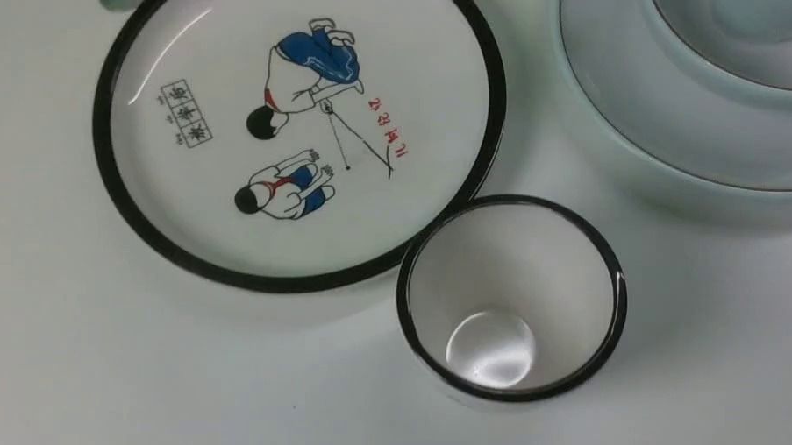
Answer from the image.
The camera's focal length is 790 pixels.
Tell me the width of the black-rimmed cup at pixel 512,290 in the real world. Approximately 7.5 cm.
